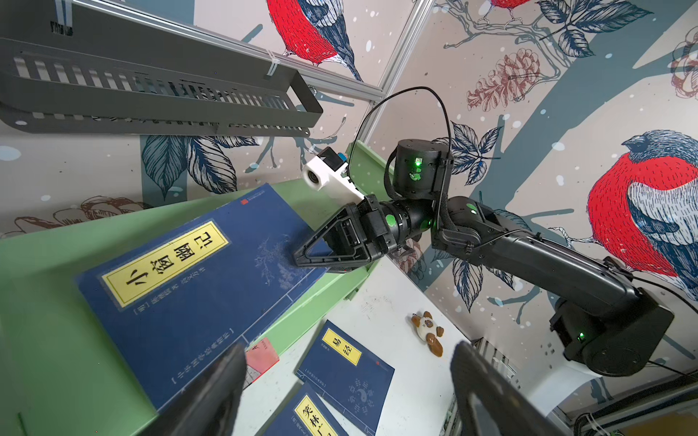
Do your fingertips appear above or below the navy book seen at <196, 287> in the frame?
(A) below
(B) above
A
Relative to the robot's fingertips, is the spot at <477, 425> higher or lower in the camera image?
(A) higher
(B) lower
B
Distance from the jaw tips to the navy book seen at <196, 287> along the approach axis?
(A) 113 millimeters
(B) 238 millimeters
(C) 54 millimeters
A
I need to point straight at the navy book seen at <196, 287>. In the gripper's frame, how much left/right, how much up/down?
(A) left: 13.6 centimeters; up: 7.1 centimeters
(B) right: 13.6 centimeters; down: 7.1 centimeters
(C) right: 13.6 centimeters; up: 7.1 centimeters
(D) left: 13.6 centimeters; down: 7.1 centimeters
D
